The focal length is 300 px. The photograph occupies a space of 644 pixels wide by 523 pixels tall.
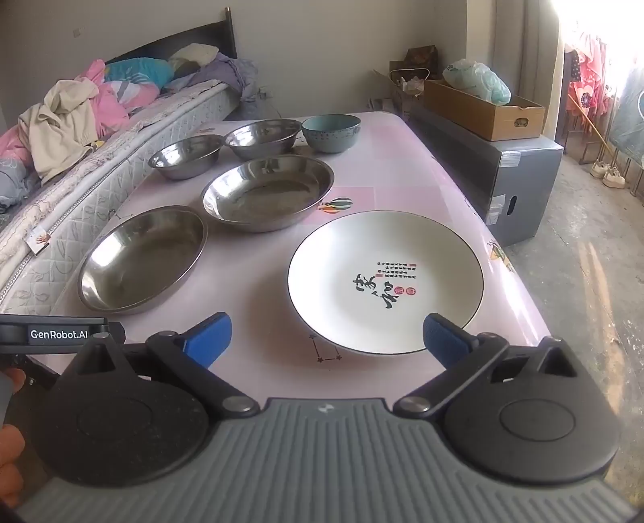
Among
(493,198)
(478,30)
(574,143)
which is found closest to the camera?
(493,198)

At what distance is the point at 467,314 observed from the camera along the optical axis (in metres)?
0.231

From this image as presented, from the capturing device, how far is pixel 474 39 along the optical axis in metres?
1.120

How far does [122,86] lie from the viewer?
99.9 centimetres

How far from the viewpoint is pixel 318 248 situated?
0.318m

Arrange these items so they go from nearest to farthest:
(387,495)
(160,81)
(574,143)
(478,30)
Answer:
(387,495), (478,30), (160,81), (574,143)

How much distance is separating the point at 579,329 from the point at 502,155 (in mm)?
632

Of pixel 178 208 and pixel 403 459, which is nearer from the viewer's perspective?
pixel 403 459

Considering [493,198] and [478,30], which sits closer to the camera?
[493,198]

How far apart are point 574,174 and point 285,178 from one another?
2.034m

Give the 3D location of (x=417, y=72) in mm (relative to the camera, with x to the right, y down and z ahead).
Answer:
(553, -1054, 1555)

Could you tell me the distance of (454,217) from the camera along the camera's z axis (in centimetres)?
38.0

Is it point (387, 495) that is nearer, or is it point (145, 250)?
point (387, 495)

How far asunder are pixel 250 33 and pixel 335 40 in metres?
0.581

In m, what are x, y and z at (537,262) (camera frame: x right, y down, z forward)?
(0.807, 0.062, 0.948)

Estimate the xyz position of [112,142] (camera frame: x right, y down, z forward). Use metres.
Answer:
(-0.693, -0.336, 0.757)

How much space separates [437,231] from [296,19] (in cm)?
197.8

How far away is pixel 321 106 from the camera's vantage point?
6.507 feet

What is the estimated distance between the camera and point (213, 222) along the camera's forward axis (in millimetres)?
418

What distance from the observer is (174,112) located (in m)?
1.058

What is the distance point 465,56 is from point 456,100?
645 mm

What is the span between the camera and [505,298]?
273 millimetres

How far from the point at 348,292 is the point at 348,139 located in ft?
1.140
